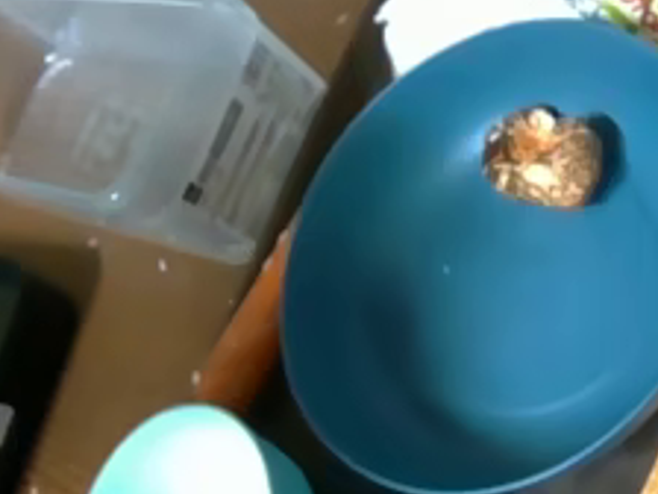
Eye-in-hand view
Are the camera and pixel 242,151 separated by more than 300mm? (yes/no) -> yes
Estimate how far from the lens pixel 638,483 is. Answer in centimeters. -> 33.9cm or so.
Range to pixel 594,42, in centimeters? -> Pixel 594,42 sits about 37.9cm away.
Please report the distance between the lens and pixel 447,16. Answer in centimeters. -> I'd say 47.5cm.
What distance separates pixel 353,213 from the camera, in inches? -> Its depth is about 17.5in.
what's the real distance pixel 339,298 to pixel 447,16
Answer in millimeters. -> It comes to 151mm.
